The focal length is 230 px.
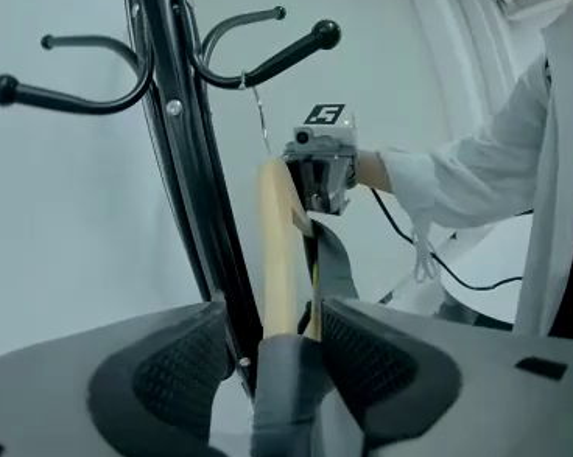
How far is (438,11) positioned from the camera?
0.940 m

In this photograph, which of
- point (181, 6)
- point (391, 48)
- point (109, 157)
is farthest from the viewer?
point (391, 48)

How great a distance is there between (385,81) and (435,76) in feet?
1.900

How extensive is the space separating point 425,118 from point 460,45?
56.9 cm

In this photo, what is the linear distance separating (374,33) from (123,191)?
1.266m

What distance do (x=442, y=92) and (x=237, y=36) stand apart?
136.6cm

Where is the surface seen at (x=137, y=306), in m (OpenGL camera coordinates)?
(-0.305, -0.174, -0.437)

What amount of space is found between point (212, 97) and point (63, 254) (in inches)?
22.13

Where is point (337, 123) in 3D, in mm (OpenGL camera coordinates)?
(63, 126, -264)

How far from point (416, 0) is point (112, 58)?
179.7 cm

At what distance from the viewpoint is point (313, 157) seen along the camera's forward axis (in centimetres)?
28.4

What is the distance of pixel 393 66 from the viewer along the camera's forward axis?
0.960 m

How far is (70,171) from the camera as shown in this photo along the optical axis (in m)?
0.329

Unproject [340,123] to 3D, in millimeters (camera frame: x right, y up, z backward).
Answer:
(67, 126, -263)

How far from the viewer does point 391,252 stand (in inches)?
42.51

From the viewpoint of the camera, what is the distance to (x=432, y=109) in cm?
116.2

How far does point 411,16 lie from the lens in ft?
3.333

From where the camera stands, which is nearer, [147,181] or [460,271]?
[147,181]

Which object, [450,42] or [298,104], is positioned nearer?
[298,104]

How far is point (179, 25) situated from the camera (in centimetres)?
13.1

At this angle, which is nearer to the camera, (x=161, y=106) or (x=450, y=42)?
(x=161, y=106)

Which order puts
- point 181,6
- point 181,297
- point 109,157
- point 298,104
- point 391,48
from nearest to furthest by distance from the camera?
point 181,6, point 109,157, point 181,297, point 298,104, point 391,48

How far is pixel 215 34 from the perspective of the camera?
172mm
